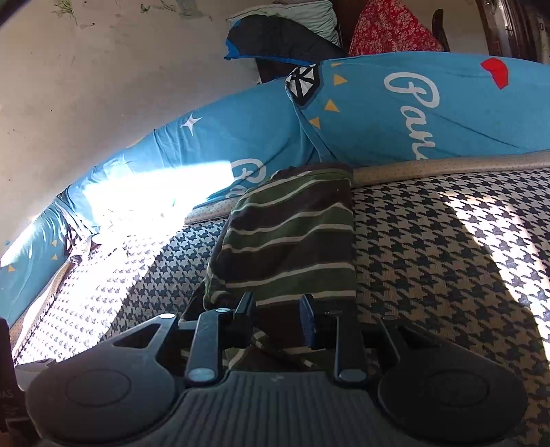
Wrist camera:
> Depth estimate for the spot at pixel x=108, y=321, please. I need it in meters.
Around 0.309 m.
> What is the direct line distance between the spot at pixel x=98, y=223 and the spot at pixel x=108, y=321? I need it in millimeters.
Around 379 mm.
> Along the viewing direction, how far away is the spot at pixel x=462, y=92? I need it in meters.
Around 0.273 m.
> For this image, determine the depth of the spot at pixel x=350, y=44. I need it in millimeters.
Around 959 mm.
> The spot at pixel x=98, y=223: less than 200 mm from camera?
No.
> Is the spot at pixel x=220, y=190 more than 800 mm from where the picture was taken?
No.
